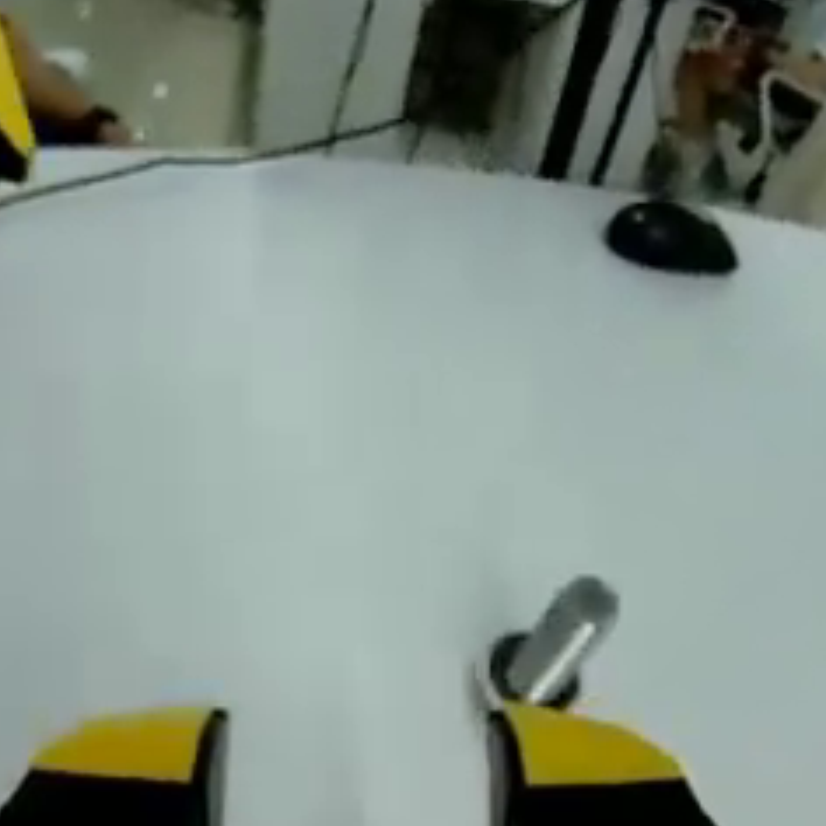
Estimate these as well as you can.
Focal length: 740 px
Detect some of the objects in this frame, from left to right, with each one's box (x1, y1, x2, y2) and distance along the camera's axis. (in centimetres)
silver metal cylinder: [494, 578, 620, 704], 21.8 cm
black computer mouse: [606, 200, 738, 276], 46.8 cm

